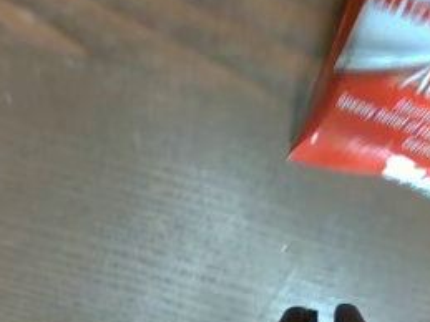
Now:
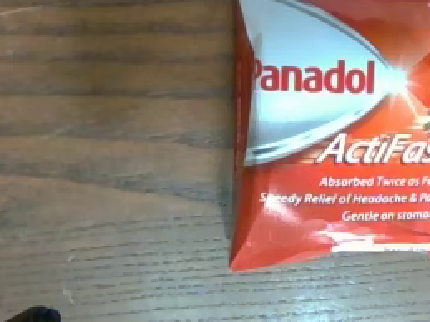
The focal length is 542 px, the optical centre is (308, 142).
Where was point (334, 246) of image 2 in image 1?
[386, 168]
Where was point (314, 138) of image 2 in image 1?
[405, 61]
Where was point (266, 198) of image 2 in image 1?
[342, 103]
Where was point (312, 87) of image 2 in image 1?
[420, 14]
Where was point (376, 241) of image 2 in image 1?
[427, 175]
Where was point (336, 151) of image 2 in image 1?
[420, 81]
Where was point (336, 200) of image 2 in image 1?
[404, 125]
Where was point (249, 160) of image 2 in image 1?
[340, 65]
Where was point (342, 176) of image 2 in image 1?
[418, 106]
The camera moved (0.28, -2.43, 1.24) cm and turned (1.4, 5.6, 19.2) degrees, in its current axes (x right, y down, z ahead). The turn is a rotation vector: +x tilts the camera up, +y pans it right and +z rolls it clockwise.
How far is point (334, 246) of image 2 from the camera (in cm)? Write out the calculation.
In image 1: (386, 168)
Lens distortion: small
Without the rotation = (386, 168) rotated by (-1.4, -5.6, -19.2) degrees = (340, 163)
Shift in y = 163 − 246 = -83 px
Pixels from centre = 163 − 142 = 21 px
Depth = (focal length × move down − pixels from centre × move ahead) ÷ shift = (542 × (-2.43) − 21 × 1.24) ÷ (-83) = (-1317.06 − 26.04) ÷ (-83) = -1343.1 ÷ (-83) = 16.2 cm
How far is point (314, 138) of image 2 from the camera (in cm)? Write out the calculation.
In image 1: (405, 61)
Lens distortion: small
Without the rotation = (405, 61) rotated by (-1.4, -5.6, -19.2) degrees = (323, 57)
Shift in y = 57 − 138 = -81 px
Pixels from centre = 57 − 142 = -85 px
Depth = (focal length × move down − pixels from centre × move ahead) ÷ shift = (542 × (-2.43) − (-85) × 1.24) ÷ (-81) = (-1317.06 − (-105.4)) ÷ (-81) = -1211.66 ÷ (-81) = 15.0 cm
